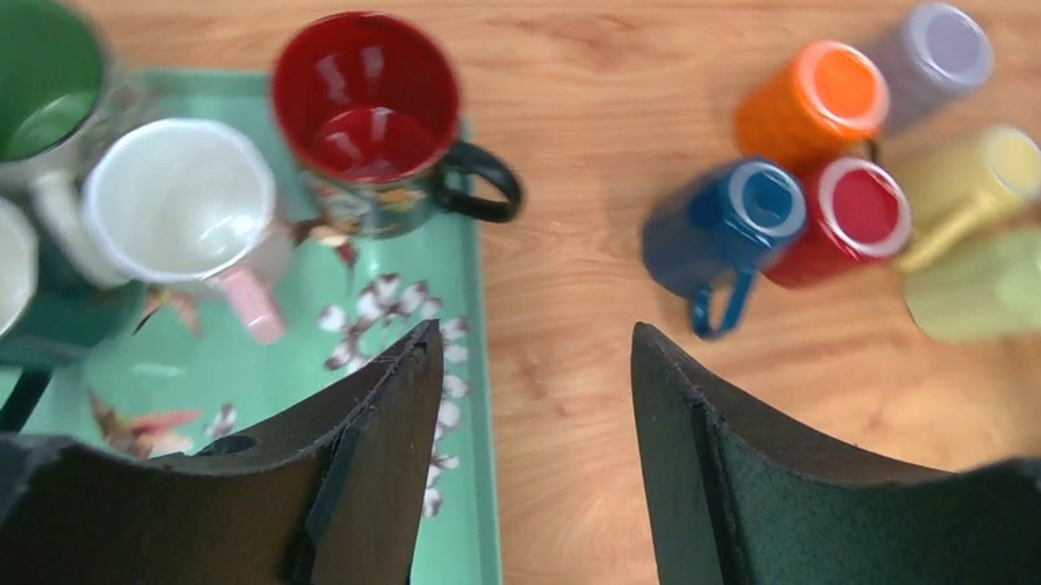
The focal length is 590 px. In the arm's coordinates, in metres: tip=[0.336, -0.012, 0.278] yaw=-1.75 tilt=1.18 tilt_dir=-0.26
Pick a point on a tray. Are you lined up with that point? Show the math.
Tray: pixel (185, 364)
Going straight down, the gripper lands at: (462, 397)
Error right in the image ~ -0.175 m
Error up in the image ~ 0.015 m
Image right, in the arm's axes = (cos(yaw), sin(yaw)) = (cos(-1.75), sin(-1.75)) = (-0.178, -0.984)
Image up, in the arm's axes = (-sin(yaw), cos(yaw)) = (0.984, -0.178)
Move = error right * image right + error up * image up = -0.175 * (-0.178, -0.984) + 0.015 * (0.984, -0.178) = (0.046, 0.170) m
Target = tip + move = (0.336, -0.012) + (0.046, 0.170) = (0.382, 0.158) m
Length of the move = sqrt(0.046**2 + 0.170**2) = 0.176 m
Lined up (within 0.02 m)? 0.176 >= 0.02, so no
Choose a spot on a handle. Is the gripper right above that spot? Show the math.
Handle: pixel (53, 187)
Going straight down, the gripper lands at: (462, 397)
Error right in the image ~ -0.212 m
Error up in the image ~ 0.089 m
Image right, in the arm's axes = (cos(yaw), sin(yaw)) = (cos(-1.75), sin(-1.75)) = (-0.178, -0.984)
Image up, in the arm's axes = (-sin(yaw), cos(yaw)) = (0.984, -0.178)
Move = error right * image right + error up * image up = -0.212 * (-0.178, -0.984) + 0.089 * (0.984, -0.178) = (0.125, 0.193) m
Target = tip + move = (0.336, -0.012) + (0.125, 0.193) = (0.461, 0.181) m
Length of the move = sqrt(0.125**2 + 0.193**2) = 0.230 m
Lined up (within 0.02 m)? 0.230 >= 0.02, so no
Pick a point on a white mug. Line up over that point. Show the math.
White mug: pixel (181, 219)
Going straight down, the gripper lands at: (462, 397)
Error right in the image ~ -0.163 m
Error up in the image ~ 0.085 m
Image right, in the arm's axes = (cos(yaw), sin(yaw)) = (cos(-1.75), sin(-1.75)) = (-0.178, -0.984)
Image up, in the arm's axes = (-sin(yaw), cos(yaw)) = (0.984, -0.178)
Move = error right * image right + error up * image up = -0.163 * (-0.178, -0.984) + 0.085 * (0.984, -0.178) = (0.113, 0.145) m
Target = tip + move = (0.336, -0.012) + (0.113, 0.145) = (0.449, 0.133) m
Length of the move = sqrt(0.113**2 + 0.145**2) = 0.184 m
Lined up before the move (within 0.02 m)? 0.184 >= 0.02, so no
